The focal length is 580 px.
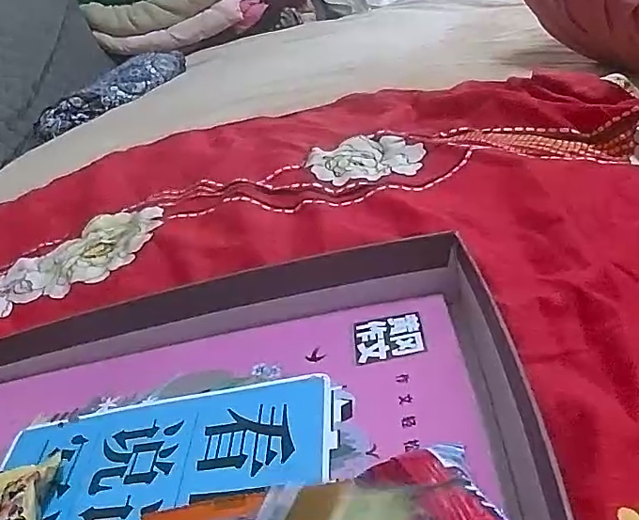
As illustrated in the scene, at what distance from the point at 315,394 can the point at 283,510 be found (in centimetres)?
12.2

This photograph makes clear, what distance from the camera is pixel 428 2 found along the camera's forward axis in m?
1.560

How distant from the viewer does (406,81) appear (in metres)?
0.715

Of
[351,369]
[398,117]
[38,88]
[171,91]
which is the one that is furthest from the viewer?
[38,88]

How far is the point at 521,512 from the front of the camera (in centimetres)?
15.4

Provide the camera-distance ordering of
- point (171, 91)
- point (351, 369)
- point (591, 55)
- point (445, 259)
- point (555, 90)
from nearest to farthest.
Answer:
point (351, 369) → point (445, 259) → point (555, 90) → point (591, 55) → point (171, 91)

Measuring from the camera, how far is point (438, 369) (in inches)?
9.08

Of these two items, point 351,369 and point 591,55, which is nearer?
point 351,369

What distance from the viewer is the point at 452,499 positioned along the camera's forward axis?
0.123 metres

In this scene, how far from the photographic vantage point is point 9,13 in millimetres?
1267

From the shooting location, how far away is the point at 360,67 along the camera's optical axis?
2.807ft

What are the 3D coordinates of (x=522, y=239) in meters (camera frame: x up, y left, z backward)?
(0.015, -0.111, -0.307)

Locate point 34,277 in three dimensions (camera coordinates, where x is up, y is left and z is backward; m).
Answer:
(-0.005, 0.237, -0.443)

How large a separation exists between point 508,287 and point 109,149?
680 millimetres

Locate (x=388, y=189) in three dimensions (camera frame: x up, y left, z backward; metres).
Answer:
(0.050, -0.047, -0.396)

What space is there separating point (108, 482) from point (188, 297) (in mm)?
108

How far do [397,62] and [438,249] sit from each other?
2.102 feet

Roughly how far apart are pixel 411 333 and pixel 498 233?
100 millimetres

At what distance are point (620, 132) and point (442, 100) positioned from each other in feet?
0.562

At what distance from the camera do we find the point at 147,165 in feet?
1.956

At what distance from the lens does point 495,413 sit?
0.633ft

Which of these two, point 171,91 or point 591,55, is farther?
point 171,91

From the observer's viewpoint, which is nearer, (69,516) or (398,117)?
(69,516)
